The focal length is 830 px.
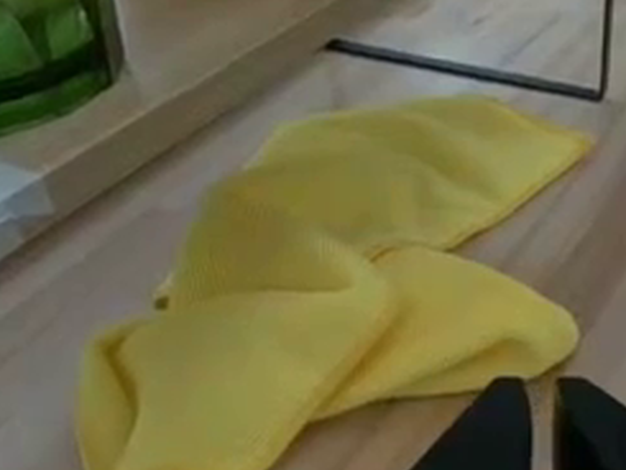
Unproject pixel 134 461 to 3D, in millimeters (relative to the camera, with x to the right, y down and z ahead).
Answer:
(-60, 79, 299)

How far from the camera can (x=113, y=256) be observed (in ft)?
1.393

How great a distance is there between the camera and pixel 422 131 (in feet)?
1.477

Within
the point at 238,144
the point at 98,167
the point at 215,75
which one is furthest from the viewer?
the point at 238,144

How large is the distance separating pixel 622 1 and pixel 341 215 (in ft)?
1.176

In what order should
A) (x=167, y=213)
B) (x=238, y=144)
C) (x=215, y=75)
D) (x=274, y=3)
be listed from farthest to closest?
(x=238, y=144) → (x=167, y=213) → (x=274, y=3) → (x=215, y=75)

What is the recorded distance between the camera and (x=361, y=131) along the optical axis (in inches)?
17.67

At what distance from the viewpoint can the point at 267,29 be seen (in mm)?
244

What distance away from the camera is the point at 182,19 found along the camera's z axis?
255mm

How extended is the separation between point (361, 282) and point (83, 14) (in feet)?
0.426

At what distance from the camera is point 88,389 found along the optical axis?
0.327 metres

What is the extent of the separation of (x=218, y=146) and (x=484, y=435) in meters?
0.431

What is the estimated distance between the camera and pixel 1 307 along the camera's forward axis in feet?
1.328

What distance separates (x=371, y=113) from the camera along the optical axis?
46.6 cm

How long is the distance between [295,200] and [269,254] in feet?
0.196

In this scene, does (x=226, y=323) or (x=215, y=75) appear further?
(x=226, y=323)

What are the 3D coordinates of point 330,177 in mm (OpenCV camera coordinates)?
(10, -27, 404)

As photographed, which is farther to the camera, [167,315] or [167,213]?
[167,213]

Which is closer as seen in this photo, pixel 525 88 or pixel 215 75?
pixel 215 75

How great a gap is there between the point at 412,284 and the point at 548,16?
0.362 metres

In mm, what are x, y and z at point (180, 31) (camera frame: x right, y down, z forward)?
(-36, -57, 247)

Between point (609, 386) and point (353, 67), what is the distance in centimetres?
32.8

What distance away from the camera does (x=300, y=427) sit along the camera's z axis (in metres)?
0.296
